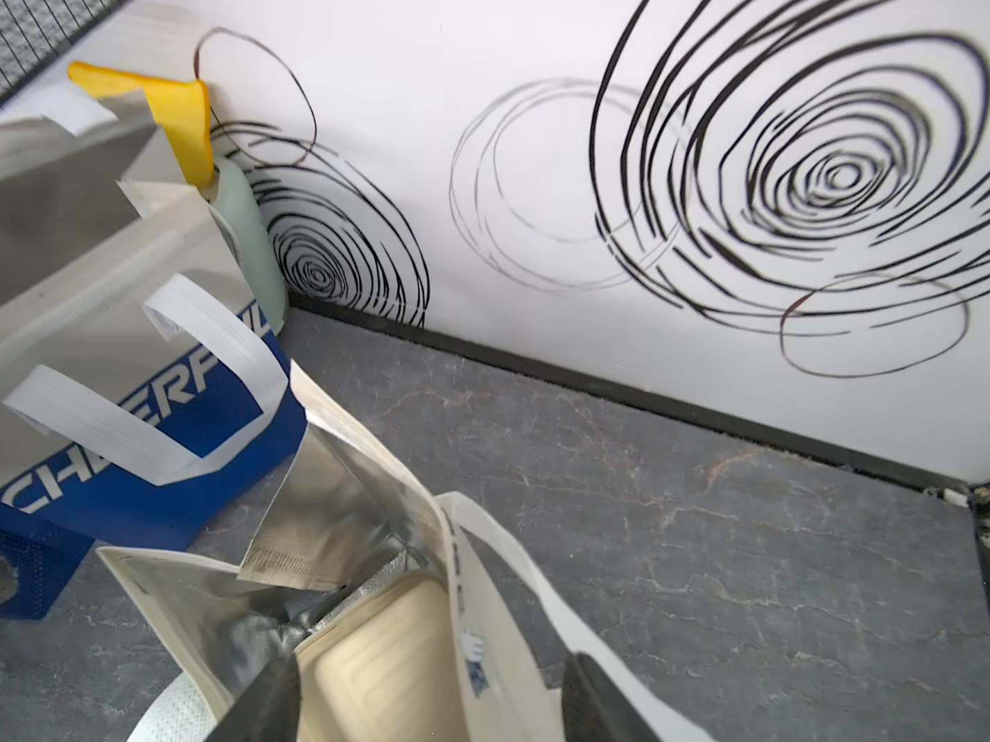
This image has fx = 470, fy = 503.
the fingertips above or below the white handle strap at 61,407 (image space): below
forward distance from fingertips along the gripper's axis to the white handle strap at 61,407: 16.1 cm
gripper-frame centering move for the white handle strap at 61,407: left: 20.1 cm, down: 2.3 cm
